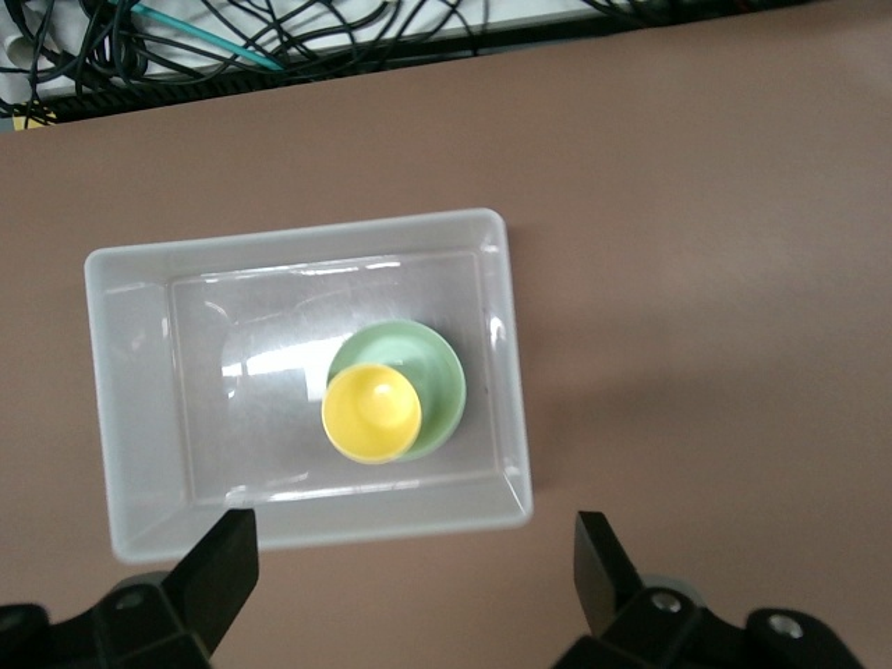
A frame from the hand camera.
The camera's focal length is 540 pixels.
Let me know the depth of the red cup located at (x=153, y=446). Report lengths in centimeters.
Not found.
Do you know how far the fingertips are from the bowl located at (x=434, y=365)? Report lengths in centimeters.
About 31.2 cm.
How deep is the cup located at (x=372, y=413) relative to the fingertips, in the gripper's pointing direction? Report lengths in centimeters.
About 26.6 cm.
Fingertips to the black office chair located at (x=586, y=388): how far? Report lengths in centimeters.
Not found.
